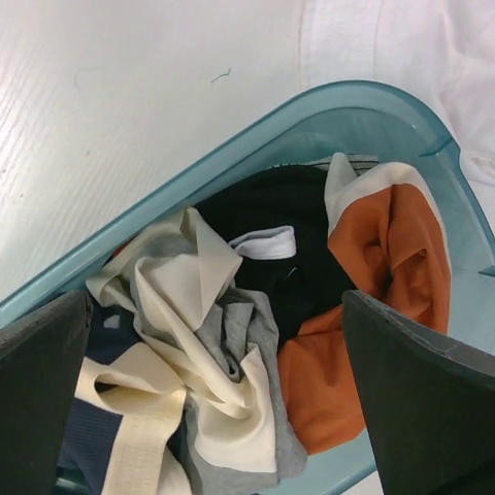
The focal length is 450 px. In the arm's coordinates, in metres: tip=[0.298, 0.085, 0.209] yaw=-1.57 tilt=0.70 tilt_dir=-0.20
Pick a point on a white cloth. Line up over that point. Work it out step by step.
White cloth: at (434, 46)
Spot straight below the gripper: (182, 236)
Error right in the image ~ 0.185 m
Error up in the image ~ 0.124 m
Image right, in the arm's axes = (cos(yaw), sin(yaw)) = (cos(-1.57), sin(-1.57)) = (0.001, -1.000)
Image up, in the arm's axes = (-sin(yaw), cos(yaw)) = (1.000, 0.001)
Move = error right * image right + error up * image up = 0.185 * (0.001, -1.000) + 0.124 * (1.000, 0.001) = (0.124, -0.185) m
Goal = tip + move = (0.298, 0.085) + (0.124, -0.185) = (0.422, -0.100) m
Length of the move = sqrt(0.124**2 + (-0.185)**2) = 0.223 m
Lined up before the move (within 0.02 m)? 0.223 >= 0.02, so no
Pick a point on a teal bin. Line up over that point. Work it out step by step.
Teal bin: at (350, 118)
Spot straight below the gripper: (182, 236)
Error right in the image ~ 0.105 m
Error up in the image ~ 0.070 m
Image right, in the arm's axes = (cos(yaw), sin(yaw)) = (cos(-1.57), sin(-1.57)) = (0.001, -1.000)
Image up, in the arm's axes = (-sin(yaw), cos(yaw)) = (1.000, 0.001)
Move = error right * image right + error up * image up = 0.105 * (0.001, -1.000) + 0.070 * (1.000, 0.001) = (0.070, -0.105) m
Goal = tip + move = (0.298, 0.085) + (0.070, -0.105) = (0.368, -0.020) m
Length of the move = sqrt(0.070**2 + (-0.105)**2) = 0.126 m
Lined up before the move (within 0.02 m)? 0.126 >= 0.02, so no
